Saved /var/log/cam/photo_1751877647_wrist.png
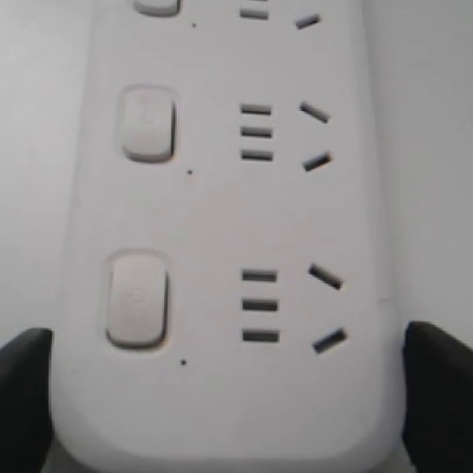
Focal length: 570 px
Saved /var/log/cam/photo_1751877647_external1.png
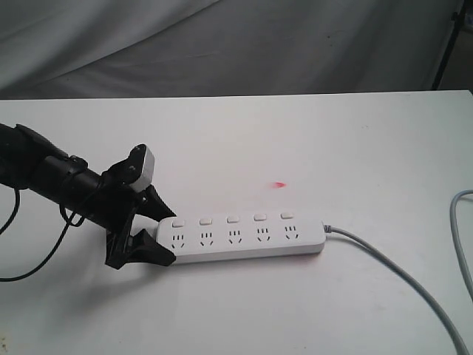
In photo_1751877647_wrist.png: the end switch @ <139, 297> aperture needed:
1 centimetre
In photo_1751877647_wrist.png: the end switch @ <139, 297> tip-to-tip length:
2 centimetres
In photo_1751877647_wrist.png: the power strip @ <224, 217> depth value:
12 centimetres
